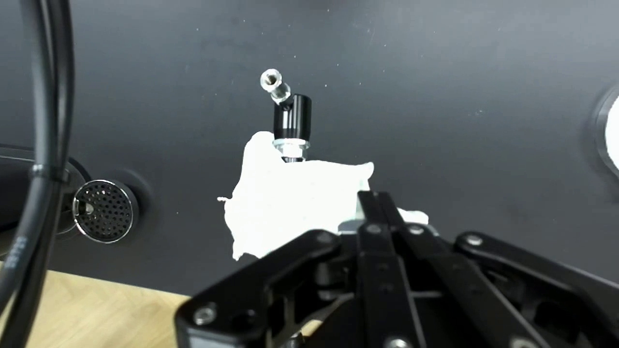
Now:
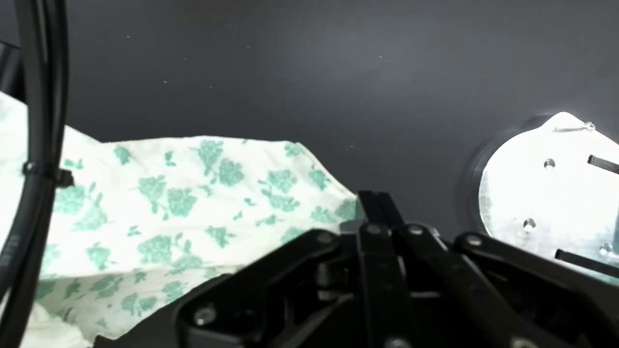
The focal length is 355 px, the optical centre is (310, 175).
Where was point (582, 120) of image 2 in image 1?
out of view
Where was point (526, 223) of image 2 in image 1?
out of view
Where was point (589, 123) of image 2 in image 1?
out of view
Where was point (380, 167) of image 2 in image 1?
[508, 124]
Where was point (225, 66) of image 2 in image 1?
[370, 64]
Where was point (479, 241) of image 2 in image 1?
on the gripper
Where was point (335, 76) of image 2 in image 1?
[461, 54]
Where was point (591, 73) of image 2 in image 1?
out of view
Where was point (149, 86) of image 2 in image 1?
[316, 91]
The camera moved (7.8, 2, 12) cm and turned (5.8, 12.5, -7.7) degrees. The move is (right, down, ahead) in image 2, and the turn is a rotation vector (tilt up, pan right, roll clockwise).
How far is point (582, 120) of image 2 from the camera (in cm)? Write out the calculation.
Same point in image 1: out of view, so can't triangulate
Depth ≈ 42.1 cm
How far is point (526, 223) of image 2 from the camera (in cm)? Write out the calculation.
Same point in image 1: out of view, so can't triangulate
Depth ≈ 40.0 cm
